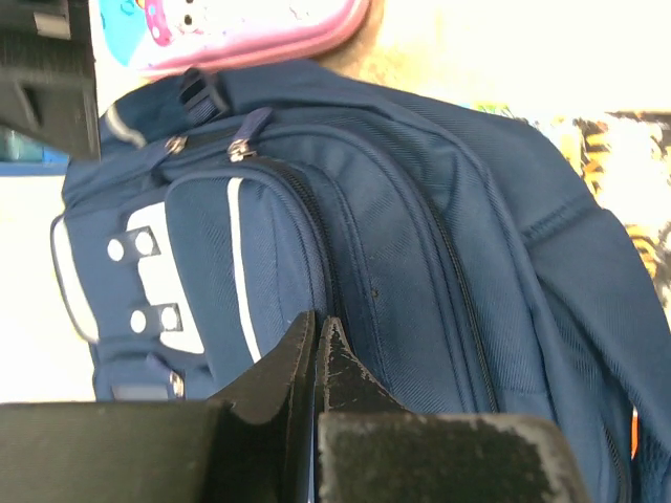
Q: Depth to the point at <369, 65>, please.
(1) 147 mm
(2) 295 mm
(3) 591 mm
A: (2)
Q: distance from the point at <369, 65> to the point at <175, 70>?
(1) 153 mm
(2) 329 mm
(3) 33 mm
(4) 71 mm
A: (1)
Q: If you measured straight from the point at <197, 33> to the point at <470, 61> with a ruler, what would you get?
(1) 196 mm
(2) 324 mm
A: (1)
